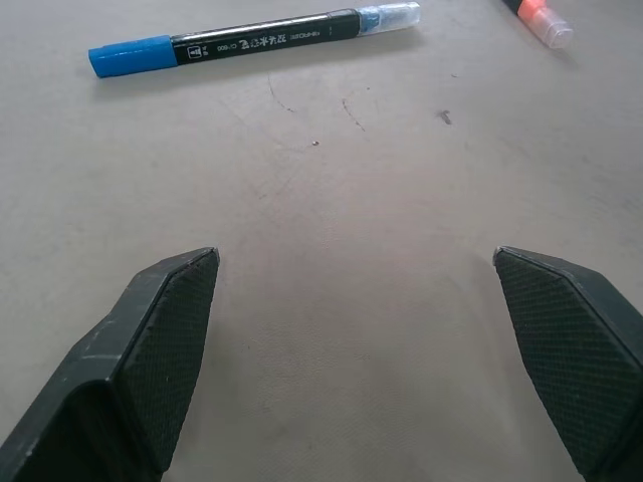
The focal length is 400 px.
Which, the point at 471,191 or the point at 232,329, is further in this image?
the point at 471,191

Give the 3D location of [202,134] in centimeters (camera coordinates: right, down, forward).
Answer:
(-4.2, -3.8, 14.0)

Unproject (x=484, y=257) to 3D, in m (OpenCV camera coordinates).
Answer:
(0.047, 0.004, 0.114)

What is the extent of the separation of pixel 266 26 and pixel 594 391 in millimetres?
162

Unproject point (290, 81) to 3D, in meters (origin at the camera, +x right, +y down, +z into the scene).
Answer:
(-0.012, -0.064, 0.156)

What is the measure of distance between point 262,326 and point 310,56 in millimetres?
119

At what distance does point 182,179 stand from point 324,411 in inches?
3.31

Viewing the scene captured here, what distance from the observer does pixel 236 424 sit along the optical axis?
3.49 inches

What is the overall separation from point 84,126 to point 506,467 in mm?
165

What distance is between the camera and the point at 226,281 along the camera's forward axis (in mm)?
109

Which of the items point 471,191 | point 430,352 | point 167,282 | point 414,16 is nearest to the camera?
point 167,282

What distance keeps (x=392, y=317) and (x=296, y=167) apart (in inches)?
2.35

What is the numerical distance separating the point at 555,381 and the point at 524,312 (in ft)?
0.06

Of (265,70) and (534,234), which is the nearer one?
(534,234)

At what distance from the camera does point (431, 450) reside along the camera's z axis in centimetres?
8.7

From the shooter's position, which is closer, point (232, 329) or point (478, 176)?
point (232, 329)

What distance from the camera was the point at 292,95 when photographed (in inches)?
5.99

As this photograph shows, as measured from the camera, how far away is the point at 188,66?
0.16 meters

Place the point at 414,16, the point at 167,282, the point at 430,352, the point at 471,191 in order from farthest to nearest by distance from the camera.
the point at 414,16
the point at 471,191
the point at 430,352
the point at 167,282

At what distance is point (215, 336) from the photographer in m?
0.10

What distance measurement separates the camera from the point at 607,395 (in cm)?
6.1

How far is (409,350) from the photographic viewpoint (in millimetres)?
99

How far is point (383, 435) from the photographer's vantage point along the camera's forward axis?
8.9 centimetres
